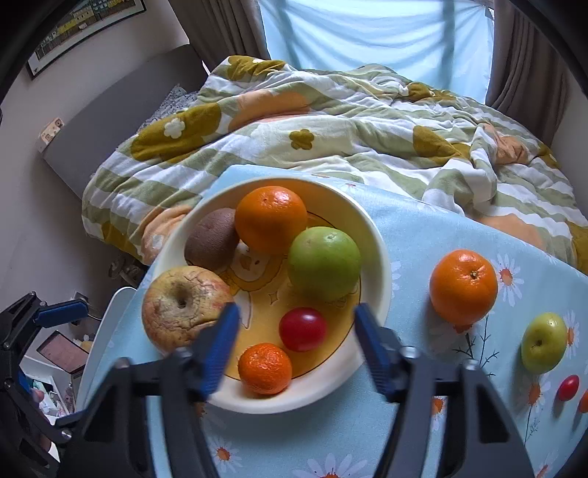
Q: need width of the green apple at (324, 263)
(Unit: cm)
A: 5.0 centimetres
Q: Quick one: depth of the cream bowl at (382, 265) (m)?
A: 0.146 metres
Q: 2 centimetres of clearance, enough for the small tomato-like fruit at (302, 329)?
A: no
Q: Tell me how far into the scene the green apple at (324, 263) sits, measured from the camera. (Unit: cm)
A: 13.9 centimetres
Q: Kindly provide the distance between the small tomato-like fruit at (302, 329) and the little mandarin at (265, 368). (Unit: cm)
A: 3.5 centimetres
